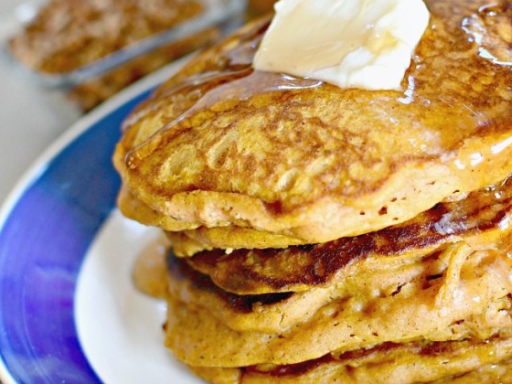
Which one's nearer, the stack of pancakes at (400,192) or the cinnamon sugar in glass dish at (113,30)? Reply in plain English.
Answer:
Should be the stack of pancakes.
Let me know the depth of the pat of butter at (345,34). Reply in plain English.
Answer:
Roughly 276 mm.
